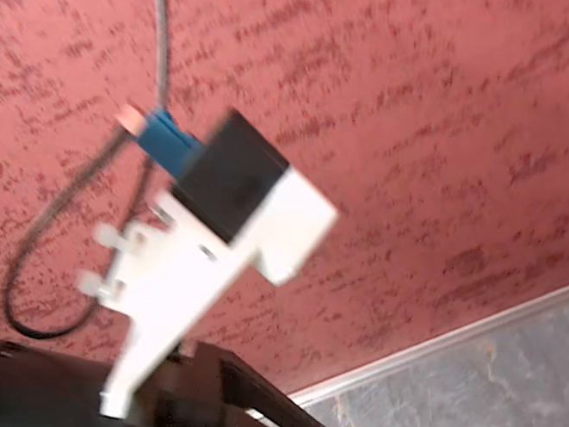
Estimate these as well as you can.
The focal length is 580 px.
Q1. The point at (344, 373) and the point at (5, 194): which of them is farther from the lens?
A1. point at (344, 373)

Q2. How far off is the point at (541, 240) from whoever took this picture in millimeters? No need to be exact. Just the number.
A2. 543

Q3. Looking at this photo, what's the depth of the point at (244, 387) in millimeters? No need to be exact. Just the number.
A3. 219

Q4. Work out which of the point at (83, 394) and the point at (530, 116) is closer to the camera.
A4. point at (83, 394)

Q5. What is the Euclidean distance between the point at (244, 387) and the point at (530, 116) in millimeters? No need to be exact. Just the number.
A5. 363

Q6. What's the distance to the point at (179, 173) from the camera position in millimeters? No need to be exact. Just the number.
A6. 180

